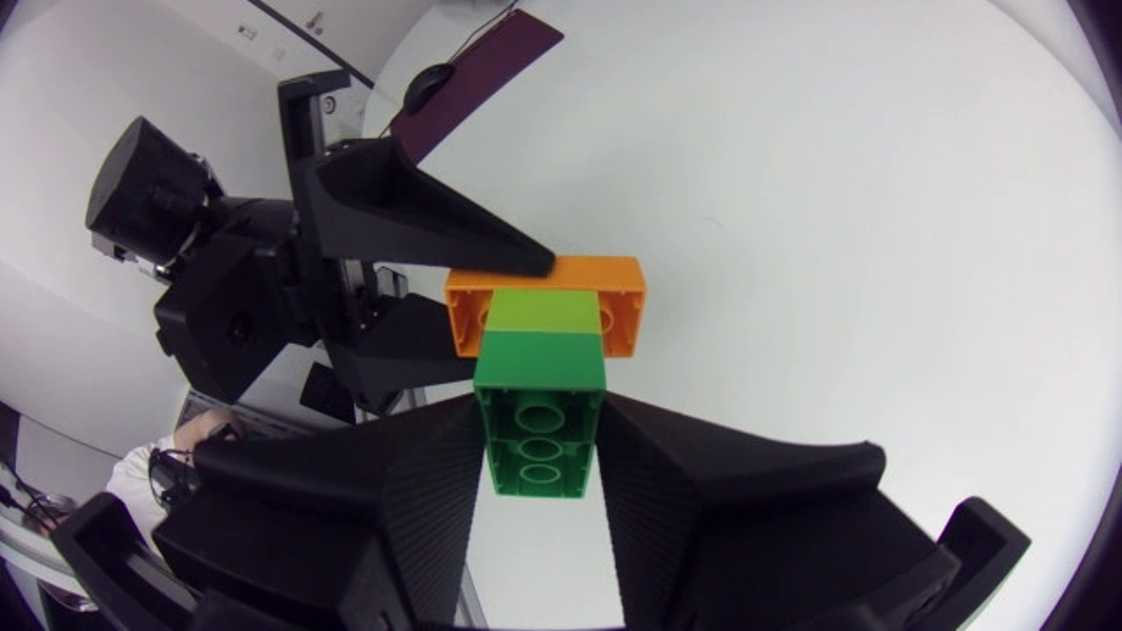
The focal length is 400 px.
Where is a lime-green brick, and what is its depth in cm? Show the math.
Position in the image: (528, 309)
Edge pixels: (490, 308), (598, 312)
Span in the image = √((598 − 490)² + (312 − 308)²) = 108 px
Real span ≈ 3.2 cm
Depth = focal length × real span / span in the image = 400 × 3.2 / 108 = 11.9 cm
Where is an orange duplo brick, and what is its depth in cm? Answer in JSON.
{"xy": [609, 274], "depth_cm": 13.2}
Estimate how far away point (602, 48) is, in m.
0.438
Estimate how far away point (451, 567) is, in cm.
6.8
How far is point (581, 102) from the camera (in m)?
0.418
